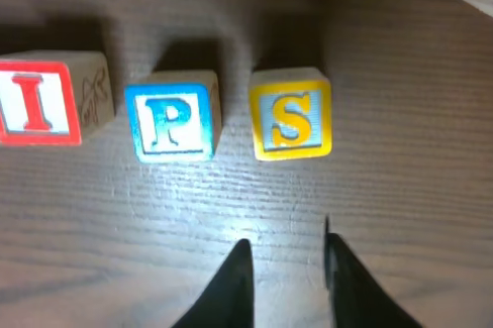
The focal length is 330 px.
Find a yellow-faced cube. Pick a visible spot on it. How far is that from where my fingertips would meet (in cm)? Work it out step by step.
Where the fingertips would meet: at (281, 264), depth ≈ 9.5 cm
Yellow-faced cube: at (290, 94), depth ≈ 11.8 cm
Forward = object depth - fingertip depth = 11.8 - 9.5 = 2.3 cm
Right of the fingertips ≈ 0.3 cm
Down from the fingertips ≈ -5.3 cm
Distance = √(forward² + right² + down²) = √(2.3² + 0.3² + (-5.3)²) = 5.8 cm
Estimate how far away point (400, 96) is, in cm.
15.2
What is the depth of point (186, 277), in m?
0.18
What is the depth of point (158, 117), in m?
0.12
